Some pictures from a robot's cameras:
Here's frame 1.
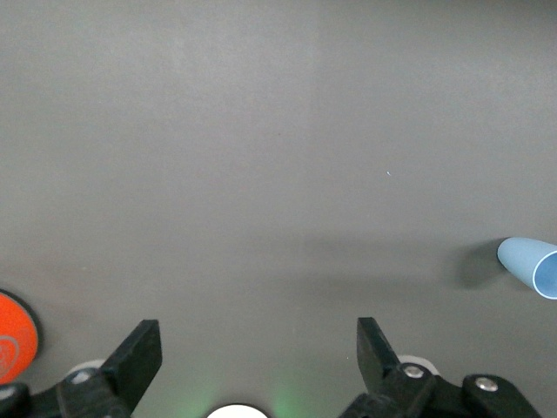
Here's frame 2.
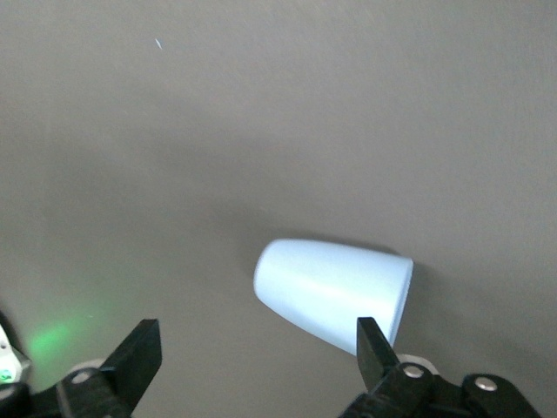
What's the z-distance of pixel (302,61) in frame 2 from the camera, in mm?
264 mm
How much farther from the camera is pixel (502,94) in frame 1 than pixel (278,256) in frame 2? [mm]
274 mm
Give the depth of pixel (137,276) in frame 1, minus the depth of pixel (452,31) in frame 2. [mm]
374 mm
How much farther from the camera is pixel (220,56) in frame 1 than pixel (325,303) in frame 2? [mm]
290 mm
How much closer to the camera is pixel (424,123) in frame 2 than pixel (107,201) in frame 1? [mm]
326 mm
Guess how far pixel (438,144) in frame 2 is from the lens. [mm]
241 mm
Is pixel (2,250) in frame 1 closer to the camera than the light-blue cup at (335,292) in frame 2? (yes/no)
no
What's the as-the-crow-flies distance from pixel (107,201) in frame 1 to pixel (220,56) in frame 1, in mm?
303 mm
